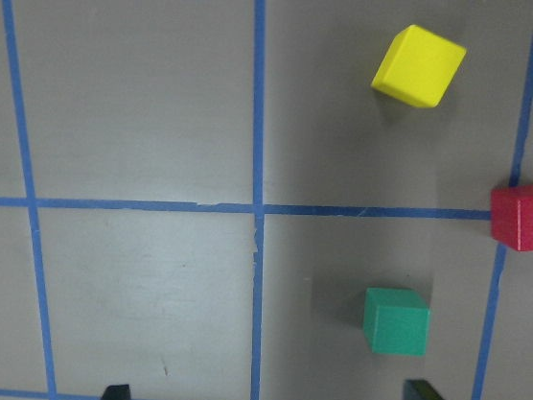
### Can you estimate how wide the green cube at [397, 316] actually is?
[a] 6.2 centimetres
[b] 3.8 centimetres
[a] 6.2 centimetres

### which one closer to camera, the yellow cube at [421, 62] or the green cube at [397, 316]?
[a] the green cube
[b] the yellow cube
[b] the yellow cube

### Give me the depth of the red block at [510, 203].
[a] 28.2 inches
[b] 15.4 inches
[b] 15.4 inches

